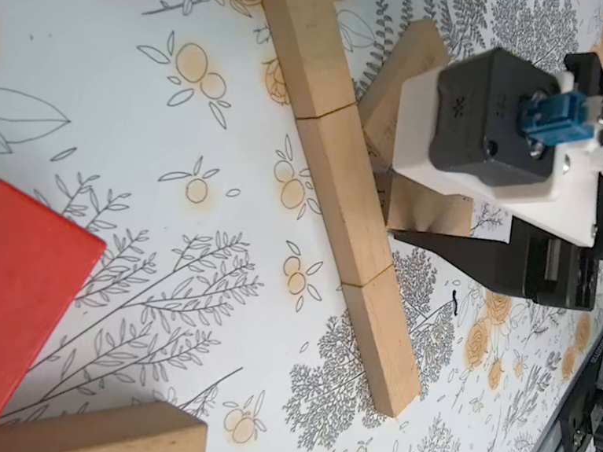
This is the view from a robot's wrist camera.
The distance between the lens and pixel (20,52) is 0.178 m.
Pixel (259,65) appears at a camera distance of 0.225 m.
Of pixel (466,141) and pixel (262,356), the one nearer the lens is pixel (466,141).
